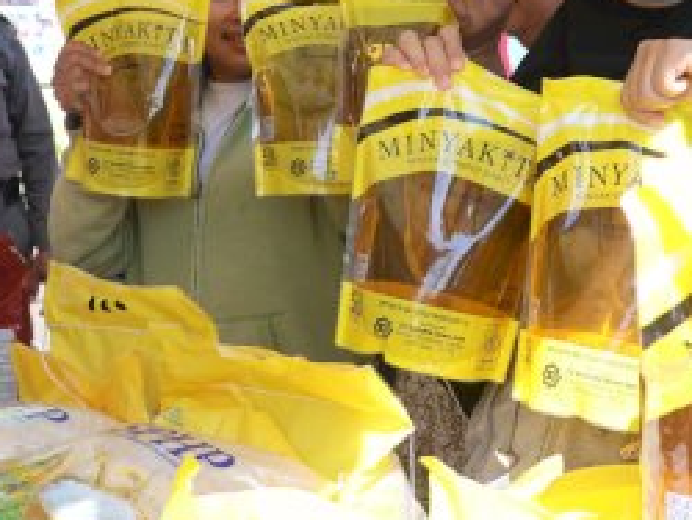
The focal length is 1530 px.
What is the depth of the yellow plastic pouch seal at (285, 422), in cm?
191.0
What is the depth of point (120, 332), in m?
2.13
